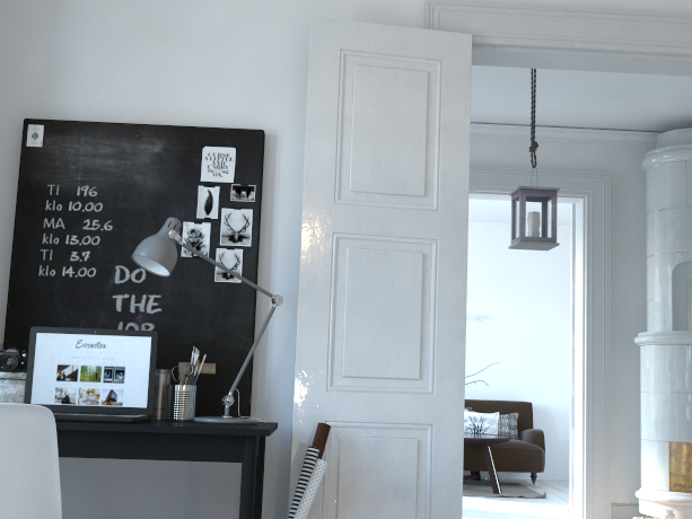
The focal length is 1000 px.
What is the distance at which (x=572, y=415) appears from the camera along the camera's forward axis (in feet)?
23.7

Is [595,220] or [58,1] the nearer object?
[58,1]

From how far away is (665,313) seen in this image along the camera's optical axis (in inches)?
261

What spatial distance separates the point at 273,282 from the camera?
3.99 m

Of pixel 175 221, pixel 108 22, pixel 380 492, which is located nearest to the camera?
pixel 175 221

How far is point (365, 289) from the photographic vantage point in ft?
12.7

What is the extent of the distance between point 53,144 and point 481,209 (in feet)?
22.8

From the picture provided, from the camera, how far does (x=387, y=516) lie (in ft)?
12.4

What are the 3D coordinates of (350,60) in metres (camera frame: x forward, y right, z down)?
(3.97, 0.02, -0.79)

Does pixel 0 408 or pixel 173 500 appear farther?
pixel 173 500

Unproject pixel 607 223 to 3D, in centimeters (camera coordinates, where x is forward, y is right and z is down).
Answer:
(710, 187, -25)

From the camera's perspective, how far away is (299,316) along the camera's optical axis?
3.80m

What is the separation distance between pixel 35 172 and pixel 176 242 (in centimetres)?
79

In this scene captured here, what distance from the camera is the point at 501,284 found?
11096 mm

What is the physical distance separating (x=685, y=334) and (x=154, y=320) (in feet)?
12.8

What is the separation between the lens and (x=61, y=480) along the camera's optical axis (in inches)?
152

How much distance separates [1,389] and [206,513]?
91cm

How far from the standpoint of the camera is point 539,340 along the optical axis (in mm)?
11026

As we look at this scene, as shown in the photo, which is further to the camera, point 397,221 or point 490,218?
point 490,218

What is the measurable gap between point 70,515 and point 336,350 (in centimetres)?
119

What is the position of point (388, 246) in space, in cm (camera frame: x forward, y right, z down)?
(390, 17, -5)

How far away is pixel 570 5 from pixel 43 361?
2.54m

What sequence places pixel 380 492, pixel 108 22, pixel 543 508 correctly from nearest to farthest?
pixel 380 492, pixel 108 22, pixel 543 508
